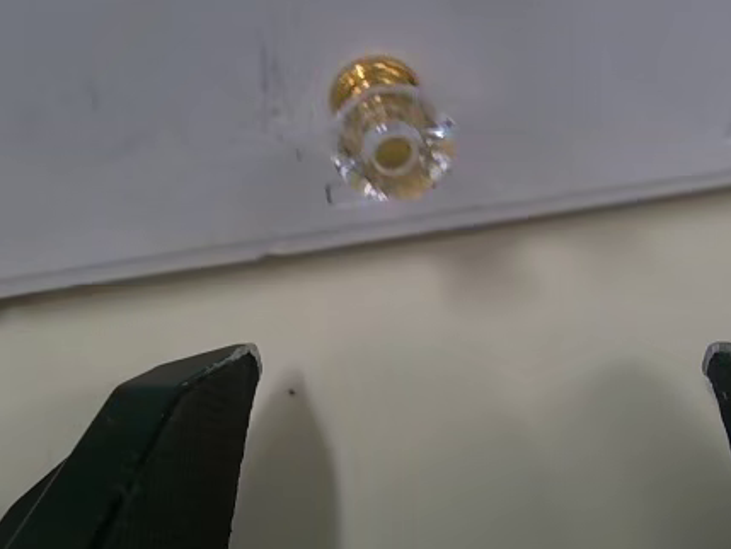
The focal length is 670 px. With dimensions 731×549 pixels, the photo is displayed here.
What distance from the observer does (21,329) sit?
126mm

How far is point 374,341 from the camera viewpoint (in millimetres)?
117

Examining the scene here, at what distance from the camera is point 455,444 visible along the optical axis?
0.102m

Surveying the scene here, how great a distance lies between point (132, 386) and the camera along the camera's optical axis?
77 millimetres

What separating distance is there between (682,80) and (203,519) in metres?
0.100

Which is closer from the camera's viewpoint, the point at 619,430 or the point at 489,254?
the point at 619,430

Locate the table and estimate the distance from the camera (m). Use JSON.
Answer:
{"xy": [471, 464], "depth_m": 0.099}

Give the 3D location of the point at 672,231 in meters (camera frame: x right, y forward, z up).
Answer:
(0.061, 0.128, 0.009)

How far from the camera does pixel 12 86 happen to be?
0.316 ft

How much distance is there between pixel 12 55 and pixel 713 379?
0.356 ft

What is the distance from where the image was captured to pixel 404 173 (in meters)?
0.107

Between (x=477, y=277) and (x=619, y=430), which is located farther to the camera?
(x=477, y=277)

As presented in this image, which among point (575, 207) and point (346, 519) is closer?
point (346, 519)

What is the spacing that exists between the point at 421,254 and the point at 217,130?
4.6 centimetres

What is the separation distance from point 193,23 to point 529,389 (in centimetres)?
7.4

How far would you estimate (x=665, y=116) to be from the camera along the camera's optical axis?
114 mm

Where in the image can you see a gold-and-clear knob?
(380, 130)

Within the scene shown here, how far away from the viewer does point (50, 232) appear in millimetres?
113

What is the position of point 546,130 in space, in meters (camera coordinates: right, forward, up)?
(0.031, 0.113, 0.024)
